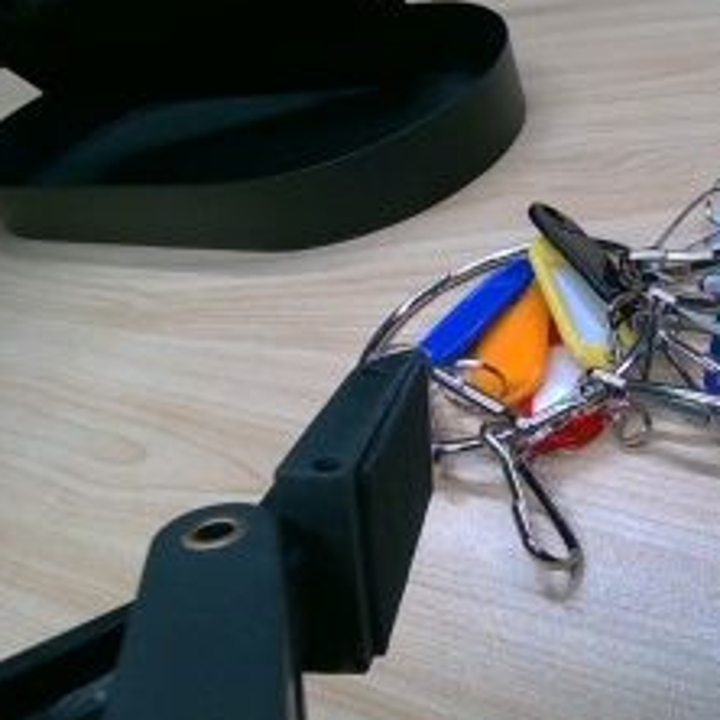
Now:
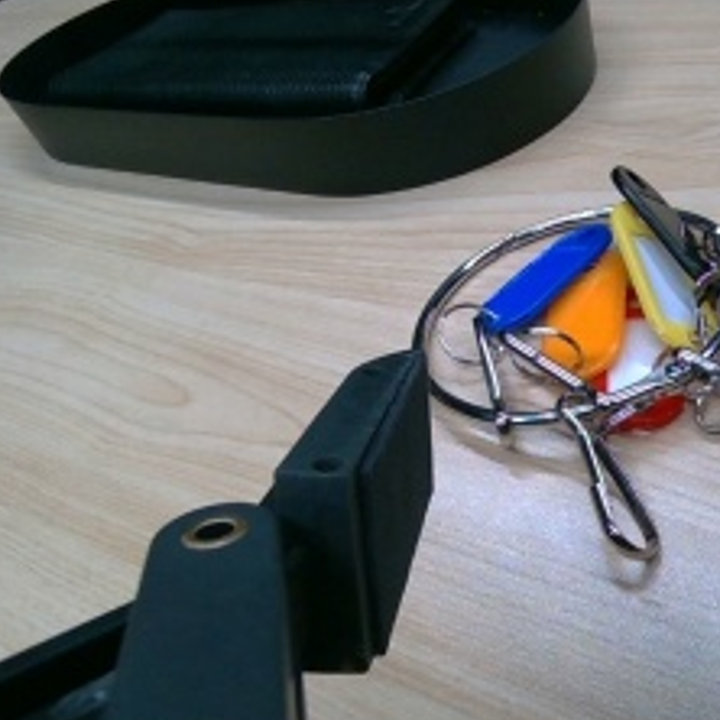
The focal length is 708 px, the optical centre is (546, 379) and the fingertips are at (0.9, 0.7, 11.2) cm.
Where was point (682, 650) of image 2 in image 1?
[602, 651]
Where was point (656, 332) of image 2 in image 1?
[575, 355]
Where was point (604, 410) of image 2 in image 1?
[524, 432]
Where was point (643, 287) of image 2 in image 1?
[561, 314]
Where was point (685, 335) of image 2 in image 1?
[602, 356]
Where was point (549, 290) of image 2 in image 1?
[478, 324]
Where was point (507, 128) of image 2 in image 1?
[444, 173]
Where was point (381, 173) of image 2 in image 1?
[326, 225]
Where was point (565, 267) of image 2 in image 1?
[493, 301]
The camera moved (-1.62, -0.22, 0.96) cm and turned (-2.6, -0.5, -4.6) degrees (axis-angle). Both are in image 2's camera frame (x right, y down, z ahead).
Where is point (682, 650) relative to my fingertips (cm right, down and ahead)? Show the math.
Match in image 1: (602, 651)
Lens distortion: small
Corrected for the turn = (602, 651) rotated by (2.6, 0.5, 4.6) degrees = (587, 619)
Disparity in x = 587 - 682 = -95 px
Pixels from centre = 587 - 546 = 41 px
Depth = (focal length * move right - pixels from centre * move ahead) / disparity = (708 * (-1.62) - 41 * 0.96) / (-95) = (-1146.96 - 39.36) / (-95) = -1186.32 / (-95) = 12.5 cm
Right of the camera = (x - centre x) * depth / focal length = (682 - 546) * 12.5 / 708 = 2.4 cm
Down from the camera = (y - centre y) * depth / focal length = (650 - 379) * 12.5 / 708 = 4.8 cm
From the fingertips = (right, down, depth) - fingertips = (2.4, 4.8, 12.5) - (0.9, 0.7, 11.2) = (1.5, 4.1, 1.3) cm
Between the fingers? no
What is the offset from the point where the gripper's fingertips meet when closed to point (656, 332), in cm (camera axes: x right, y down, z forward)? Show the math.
Match in image 1: (575, 355)
Lens distortion: small
Corrected for the turn = (575, 355) rotated by (2.6, 0.5, 4.6) degrees = (584, 325)
Disparity in x = 584 - 656 = -72 px
Pixels from centre = 584 - 546 = 38 px
Depth = (focal length * move right - pixels from centre * move ahead) / disparity = (708 * (-1.62) - 38 * 0.96) / (-72) = (-1146.96 - 36.48) / (-72) = -1183.44 / (-72) = 16.4 cm
Right of the camera = (x - centre x) * depth / focal length = (656 - 546) * 16.4 / 708 = 2.5 cm
Down from the camera = (y - centre y) * depth / focal length = (332 - 379) * 16.4 / 708 = -1.1 cm
From the fingertips = (right, down, depth) - fingertips = (2.5, -1.1, 16.4) - (0.9, 0.7, 11.2) = (1.6, -1.8, 5.2) cm
Between the fingers? no
